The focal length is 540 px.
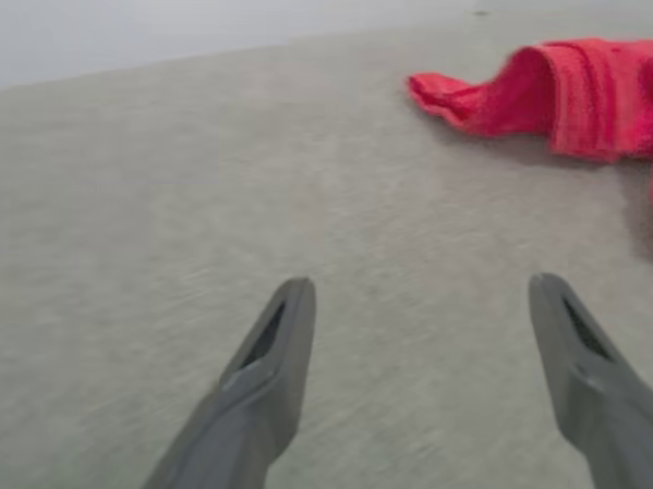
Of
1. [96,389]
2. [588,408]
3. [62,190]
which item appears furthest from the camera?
[62,190]

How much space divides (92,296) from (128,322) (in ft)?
0.054

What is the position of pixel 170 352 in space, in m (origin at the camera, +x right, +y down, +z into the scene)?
(-0.046, 0.032, 0.176)

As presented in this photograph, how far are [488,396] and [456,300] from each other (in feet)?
0.121

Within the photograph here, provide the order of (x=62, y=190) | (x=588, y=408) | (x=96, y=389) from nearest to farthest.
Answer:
(x=588, y=408), (x=96, y=389), (x=62, y=190)

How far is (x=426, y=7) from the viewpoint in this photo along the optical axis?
614 mm

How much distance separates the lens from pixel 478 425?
0.532ft

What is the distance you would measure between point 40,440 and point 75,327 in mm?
35

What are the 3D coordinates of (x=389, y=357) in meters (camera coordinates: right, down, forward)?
(0.020, 0.037, 0.176)

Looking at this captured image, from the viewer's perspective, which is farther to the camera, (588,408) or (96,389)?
(96,389)

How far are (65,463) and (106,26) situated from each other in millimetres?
402

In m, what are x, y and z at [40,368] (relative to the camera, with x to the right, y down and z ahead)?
(-0.081, 0.035, 0.172)

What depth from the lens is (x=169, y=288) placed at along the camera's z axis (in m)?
0.191

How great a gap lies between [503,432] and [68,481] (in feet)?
0.387

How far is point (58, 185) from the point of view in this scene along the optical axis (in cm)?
22.4

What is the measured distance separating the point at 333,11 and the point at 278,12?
62 mm

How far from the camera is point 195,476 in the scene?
0.070 m

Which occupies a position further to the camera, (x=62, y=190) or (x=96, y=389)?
(x=62, y=190)

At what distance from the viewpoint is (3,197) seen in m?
0.220

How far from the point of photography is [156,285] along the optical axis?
192 mm

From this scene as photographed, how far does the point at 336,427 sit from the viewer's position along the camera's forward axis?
0.161 metres

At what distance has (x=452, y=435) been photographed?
160 mm
